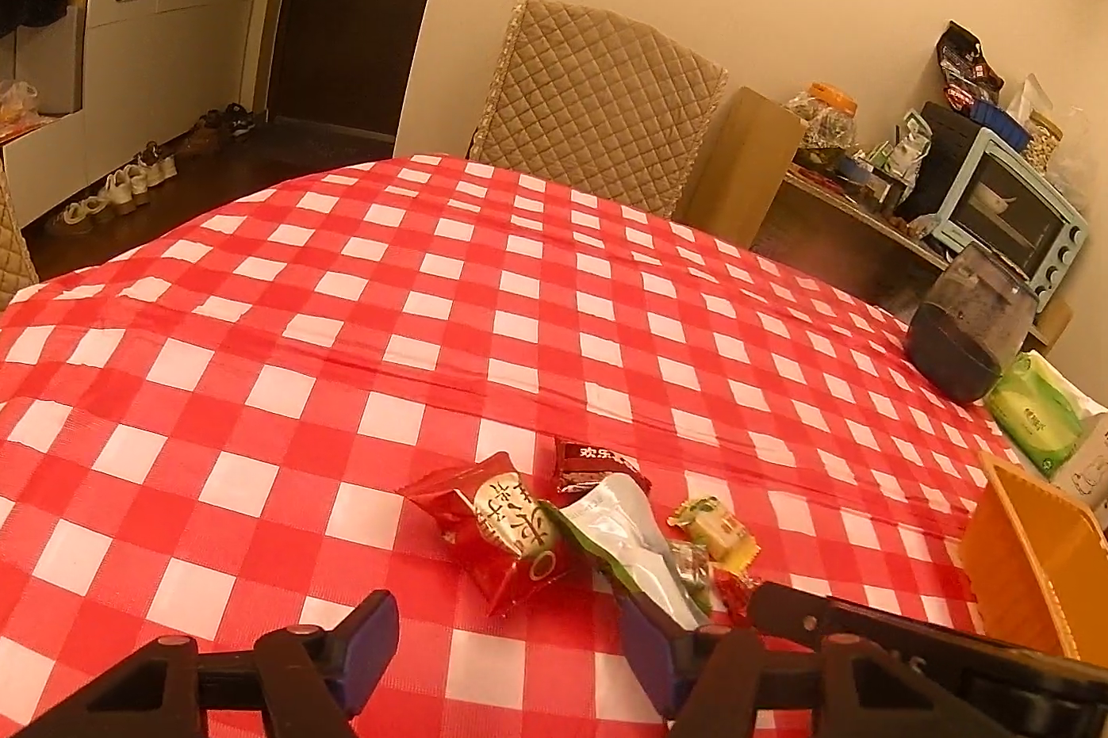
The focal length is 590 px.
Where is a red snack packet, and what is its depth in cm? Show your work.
Location: (504, 538)
Edge pixels: (454, 550), (533, 497)
Apparent size = √((533 − 454)² + (550 − 497)²) = 95 px
Physical size ≈ 3.6 cm
Depth = focal length × physical size ÷ apparent size = 590 × 3.6 ÷ 95 = 22.4 cm
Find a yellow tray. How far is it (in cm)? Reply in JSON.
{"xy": [1010, 564], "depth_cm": 26.3}
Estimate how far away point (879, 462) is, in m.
0.37
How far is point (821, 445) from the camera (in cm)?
36.2
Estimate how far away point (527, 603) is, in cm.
22.6
